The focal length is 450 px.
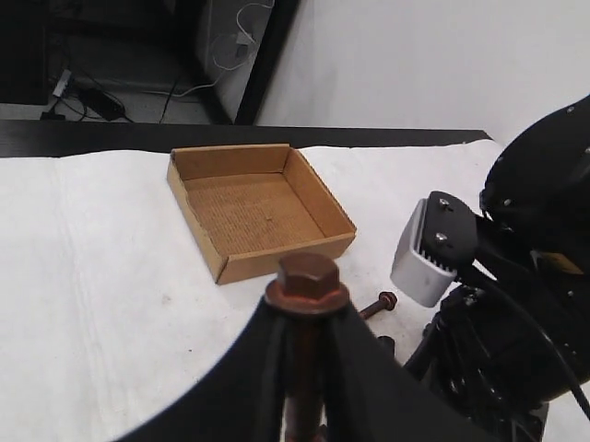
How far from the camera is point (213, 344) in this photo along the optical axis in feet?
1.23

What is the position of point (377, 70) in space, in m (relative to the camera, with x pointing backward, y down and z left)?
(-1.139, -0.327, -0.204)

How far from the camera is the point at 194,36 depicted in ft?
6.57

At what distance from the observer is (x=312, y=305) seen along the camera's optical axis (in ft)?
0.33

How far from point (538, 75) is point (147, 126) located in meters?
0.66

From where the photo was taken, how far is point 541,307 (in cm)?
21.2

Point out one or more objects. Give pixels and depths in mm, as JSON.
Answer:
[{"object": "bolt", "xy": [306, 279], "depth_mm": 102}, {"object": "cardboard box", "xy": [259, 207], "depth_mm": 519}]

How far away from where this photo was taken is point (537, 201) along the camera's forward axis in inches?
8.26

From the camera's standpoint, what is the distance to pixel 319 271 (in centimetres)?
10.4

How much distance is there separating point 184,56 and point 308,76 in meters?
0.93

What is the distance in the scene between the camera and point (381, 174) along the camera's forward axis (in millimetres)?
663

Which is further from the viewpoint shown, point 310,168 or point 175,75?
point 175,75

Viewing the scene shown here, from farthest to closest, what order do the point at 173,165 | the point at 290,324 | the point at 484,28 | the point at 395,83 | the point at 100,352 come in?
1. the point at 395,83
2. the point at 484,28
3. the point at 173,165
4. the point at 100,352
5. the point at 290,324

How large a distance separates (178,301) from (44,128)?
0.846 ft

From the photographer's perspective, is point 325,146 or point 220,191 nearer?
point 220,191

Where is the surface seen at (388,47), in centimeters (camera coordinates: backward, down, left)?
(-109.4, -36.9, -22.2)

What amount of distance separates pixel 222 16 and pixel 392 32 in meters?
0.87

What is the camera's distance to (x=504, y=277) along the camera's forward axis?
0.740 feet
